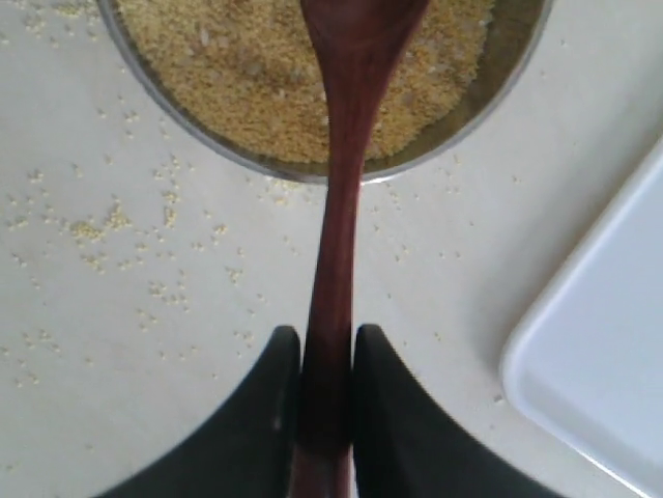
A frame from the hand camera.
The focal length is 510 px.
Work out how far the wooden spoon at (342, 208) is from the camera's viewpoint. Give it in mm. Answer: 111 mm.
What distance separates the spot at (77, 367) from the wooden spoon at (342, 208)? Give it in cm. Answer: 16 cm.
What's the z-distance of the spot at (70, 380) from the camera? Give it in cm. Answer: 21 cm.
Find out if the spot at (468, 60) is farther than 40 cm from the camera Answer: No.
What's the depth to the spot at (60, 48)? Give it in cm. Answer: 19 cm.
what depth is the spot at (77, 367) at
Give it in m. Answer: 0.21 m.
